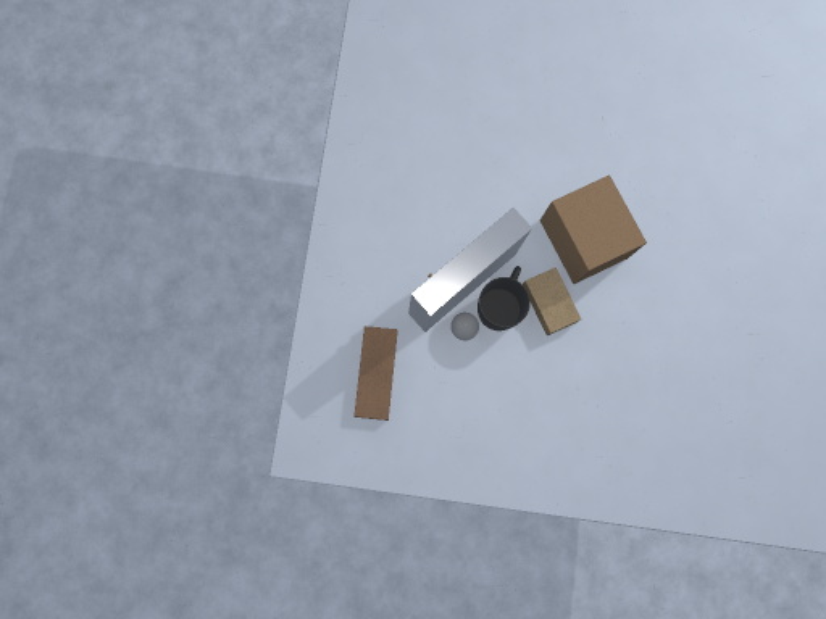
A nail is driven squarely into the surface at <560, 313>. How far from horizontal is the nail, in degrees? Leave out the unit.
90
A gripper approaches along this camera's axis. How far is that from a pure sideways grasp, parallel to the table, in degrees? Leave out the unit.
79
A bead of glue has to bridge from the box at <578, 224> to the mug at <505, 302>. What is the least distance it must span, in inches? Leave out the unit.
2.9
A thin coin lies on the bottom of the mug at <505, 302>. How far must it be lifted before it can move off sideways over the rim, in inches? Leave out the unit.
2.3
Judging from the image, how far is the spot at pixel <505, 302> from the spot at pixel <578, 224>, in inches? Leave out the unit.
6.4
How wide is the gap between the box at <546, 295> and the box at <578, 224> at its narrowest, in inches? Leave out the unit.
0.8
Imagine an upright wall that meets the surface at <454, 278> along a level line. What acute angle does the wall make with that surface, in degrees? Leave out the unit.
89
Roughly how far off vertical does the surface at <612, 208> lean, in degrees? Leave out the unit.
90
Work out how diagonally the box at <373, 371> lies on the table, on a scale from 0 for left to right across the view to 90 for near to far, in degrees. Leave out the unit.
84
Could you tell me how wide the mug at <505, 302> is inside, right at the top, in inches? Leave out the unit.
2.8
